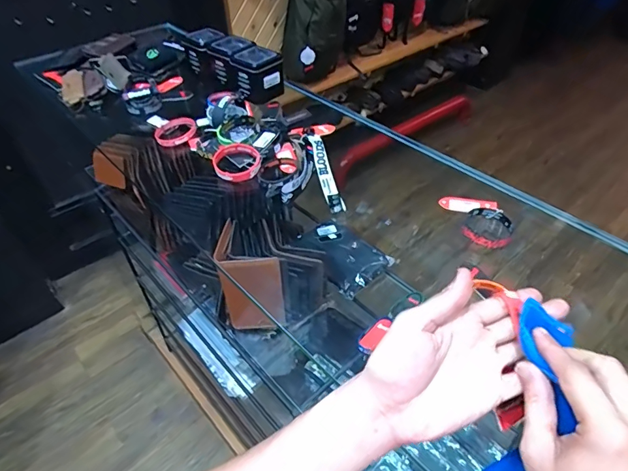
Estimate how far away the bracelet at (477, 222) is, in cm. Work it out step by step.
Opposite edges: (458, 196), (502, 248)
True size ≈ 8.9 cm
Size in pixels = √((502 - 458)² + (248 - 196)²) = 68 px
Focal length ≈ 430 px
Depth = focal length · true size / size in pixels = 430 · 8.9 / 68 = 56.3 cm
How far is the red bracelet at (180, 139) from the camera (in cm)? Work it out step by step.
Opposite edges: (155, 140), (195, 122)
True size ≈ 7.7 cm
Size in pixels = √((195 - 155)² + (140 - 122)²) = 44 px
Depth = focal length · true size / size in pixels = 430 · 7.7 / 44 = 75.2 cm
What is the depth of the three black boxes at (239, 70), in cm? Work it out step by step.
Opposite edges: (182, 43), (284, 85)
True size ≈ 22.7 cm
Size in pixels = √((284 - 182)² + (85 - 43)²) = 110 px
Depth = focal length · true size / size in pixels = 430 · 22.7 / 110 = 88.7 cm
